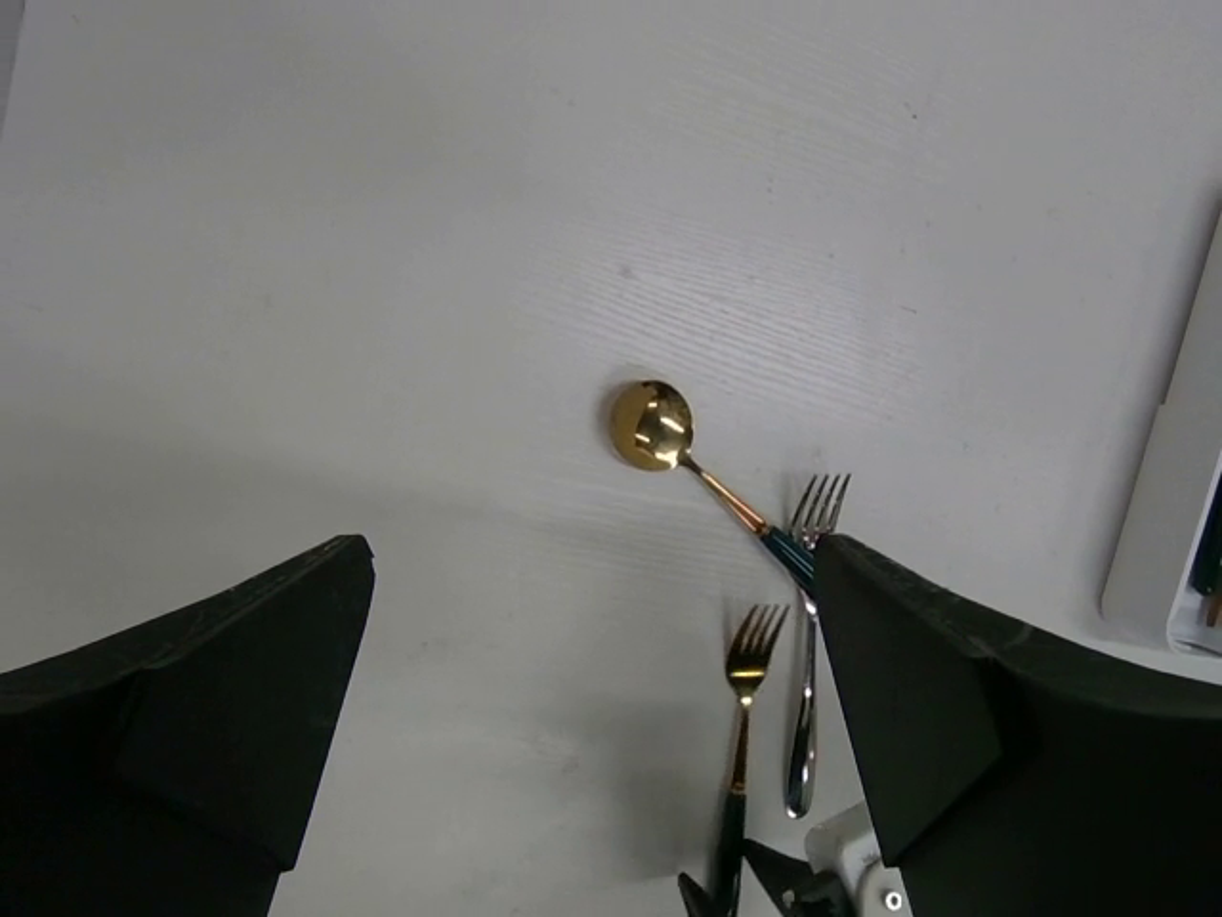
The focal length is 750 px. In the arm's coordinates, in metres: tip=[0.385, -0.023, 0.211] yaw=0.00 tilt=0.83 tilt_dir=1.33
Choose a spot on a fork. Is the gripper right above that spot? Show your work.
Fork: pixel (816, 514)
Where the gripper would land: (495, 467)
Error right in the image ≈ 0.161 m
Error up in the image ≈ -0.029 m
Image right, in the arm's axes = (cos(yaw), sin(yaw)) = (cos(0.00), sin(0.00)) = (1.000, 0.000)
Image up, in the arm's axes = (-sin(yaw), cos(yaw)) = (0.000, 1.000)
Move = error right · image right + error up · image up = 0.161 · (1.000, 0.000) + (-0.029) · (0.000, 1.000) = (0.161, -0.029) m
New position = tip + move = (0.385, -0.023) + (0.161, -0.029) = (0.546, -0.052) m
Length of the move = √(0.161² + (-0.029)²) = 0.164 m
Lined up (within 0.02 m)? 0.164 ≥ 0.02, so no
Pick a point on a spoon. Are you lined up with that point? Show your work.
Spoon: pixel (652, 415)
Where the gripper would land: (495, 467)
Error right in the image ≈ 0.069 m
Error up in the image ≈ 0.022 m
Image right, in the arm's axes = (cos(yaw), sin(yaw)) = (cos(0.00), sin(0.00)) = (1.000, 0.000)
Image up, in the arm's axes = (-sin(yaw), cos(yaw)) = (0.000, 1.000)
Move = error right · image right + error up · image up = 0.069 · (1.000, 0.000) + 0.022 · (0.000, 1.000) = (0.069, 0.022) m
New position = tip + move = (0.385, -0.023) + (0.069, 0.022) = (0.454, -0.001) m
Length of the move = √(0.069² + 0.022²) = 0.072 m
Lined up (within 0.02 m)? 0.072 ≥ 0.02, so no
